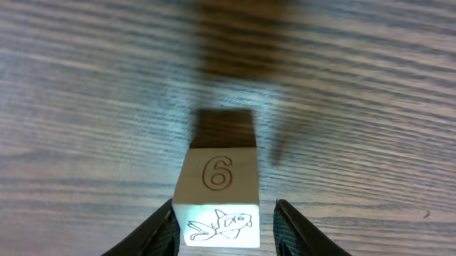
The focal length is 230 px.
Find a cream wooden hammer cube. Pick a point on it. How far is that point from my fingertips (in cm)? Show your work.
Where the fingertips would meet: at (225, 211), depth ≈ 9.5 cm
Cream wooden hammer cube: at (216, 200), depth ≈ 7.8 cm
Forward = object depth - fingertip depth = 7.8 - 9.5 = -1.7 cm
Right of the fingertips ≈ -0.3 cm
Down from the fingertips ≈ -1.0 cm
Distance = √(forward² + right² + down²) = √((-1.7)² + (-0.3)² + (-1.0)²) = 2.0 cm
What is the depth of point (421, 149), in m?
0.096
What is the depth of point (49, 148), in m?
0.111
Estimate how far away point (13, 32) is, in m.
0.079
